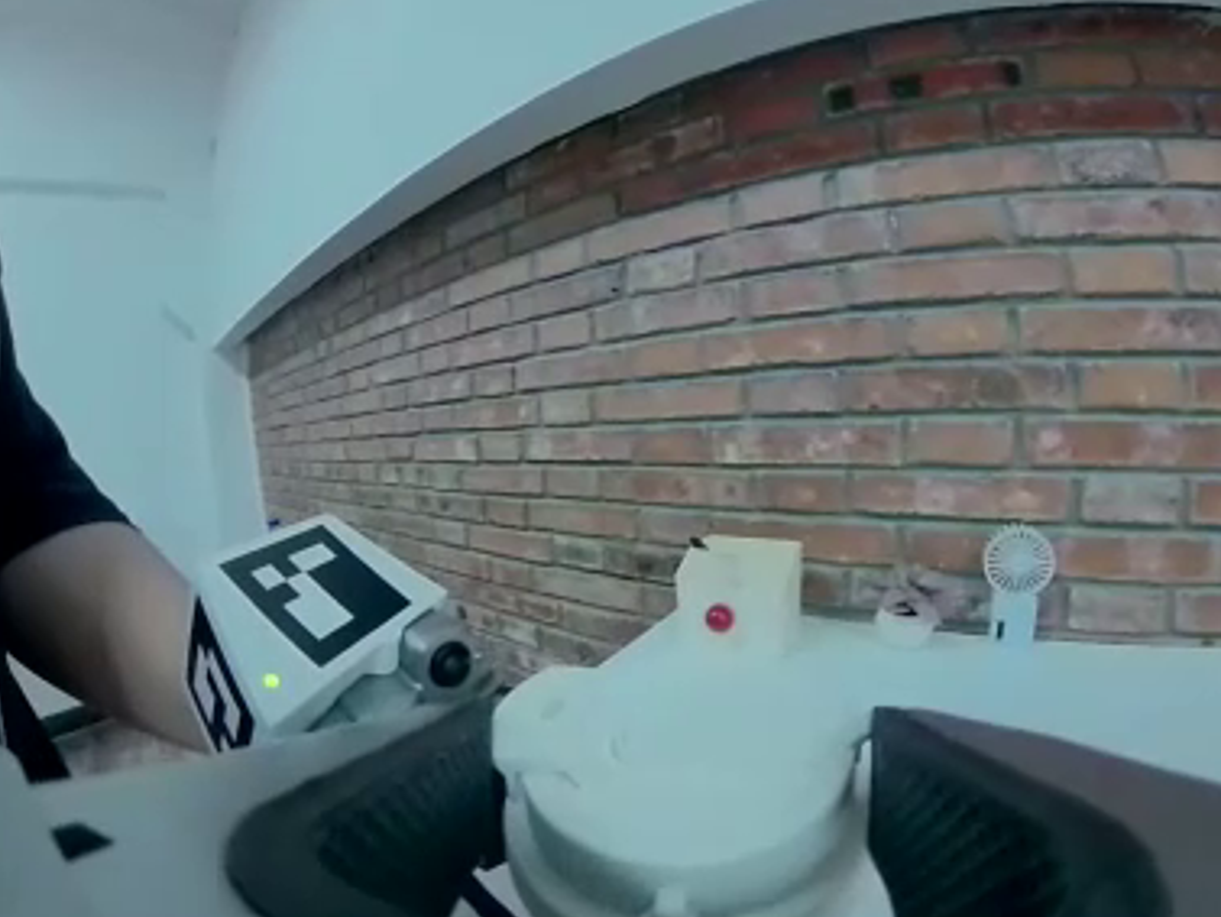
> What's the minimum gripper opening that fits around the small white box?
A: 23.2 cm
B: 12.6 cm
B
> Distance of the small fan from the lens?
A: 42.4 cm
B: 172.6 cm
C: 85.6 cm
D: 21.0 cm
A
